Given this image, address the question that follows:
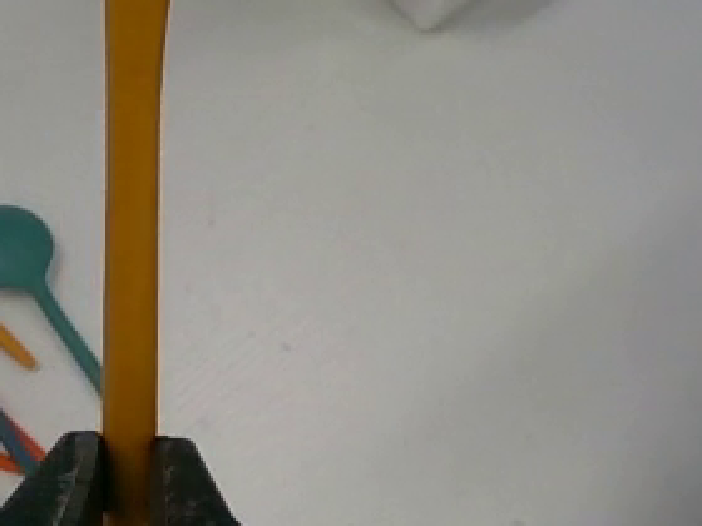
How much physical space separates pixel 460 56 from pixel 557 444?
0.21 meters

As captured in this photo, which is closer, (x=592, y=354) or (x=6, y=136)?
(x=6, y=136)

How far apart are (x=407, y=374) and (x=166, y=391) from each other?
113mm

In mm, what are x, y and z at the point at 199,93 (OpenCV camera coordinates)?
(-74, -82, 482)

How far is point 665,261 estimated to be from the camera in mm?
538

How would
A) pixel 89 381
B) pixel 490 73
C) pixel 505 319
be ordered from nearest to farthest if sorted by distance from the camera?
1. pixel 89 381
2. pixel 505 319
3. pixel 490 73

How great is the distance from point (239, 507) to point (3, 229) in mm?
158

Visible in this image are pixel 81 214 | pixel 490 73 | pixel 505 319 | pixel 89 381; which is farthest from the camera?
pixel 490 73

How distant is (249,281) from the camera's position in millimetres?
451

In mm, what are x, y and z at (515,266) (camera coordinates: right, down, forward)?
(78, 3, 505)

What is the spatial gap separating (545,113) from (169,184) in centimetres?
21.0

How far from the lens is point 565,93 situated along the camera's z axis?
22.08 inches

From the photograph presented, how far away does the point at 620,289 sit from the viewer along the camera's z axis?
0.52 m

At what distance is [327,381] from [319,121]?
0.14m

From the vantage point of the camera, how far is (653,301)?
526 millimetres

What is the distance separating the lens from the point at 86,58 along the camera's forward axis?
18.42 inches

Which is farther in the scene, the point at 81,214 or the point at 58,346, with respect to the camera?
the point at 81,214

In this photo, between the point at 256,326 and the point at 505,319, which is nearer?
the point at 256,326

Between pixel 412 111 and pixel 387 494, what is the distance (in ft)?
0.65

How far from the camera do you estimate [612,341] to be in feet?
1.67

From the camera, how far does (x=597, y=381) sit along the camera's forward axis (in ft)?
1.62

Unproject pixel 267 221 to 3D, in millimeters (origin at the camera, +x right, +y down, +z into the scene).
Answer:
(-40, -19, 467)

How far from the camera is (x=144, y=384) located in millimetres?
133
